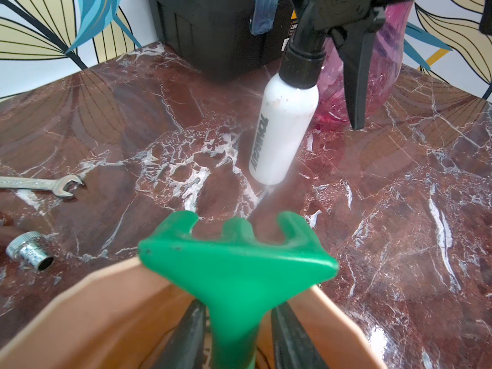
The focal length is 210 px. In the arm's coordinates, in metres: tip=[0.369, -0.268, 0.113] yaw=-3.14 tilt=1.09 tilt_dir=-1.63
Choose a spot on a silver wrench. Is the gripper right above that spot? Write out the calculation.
Silver wrench: at (13, 182)
Spot straight below the gripper: (237, 306)
Error right in the image ≈ -0.223 m
Error up in the image ≈ 0.116 m
Image right, in the arm's axes = (cos(yaw), sin(yaw)) = (cos(-3.14), sin(-3.14)) = (-1.000, -0.002)
Image up, in the arm's axes = (-sin(yaw), cos(yaw)) = (0.002, -1.000)
Move = error right × image right + error up × image up = -0.223 × (-1.000, -0.002) + 0.116 × (0.002, -1.000) = (0.223, -0.116) m
Target = tip + move = (0.369, -0.268) + (0.223, -0.116) = (0.592, -0.384) m
Distance to move = √(0.223² + (-0.116)²) = 0.251 m
Lined up (within 0.02 m)? 0.251 ≥ 0.02, so no
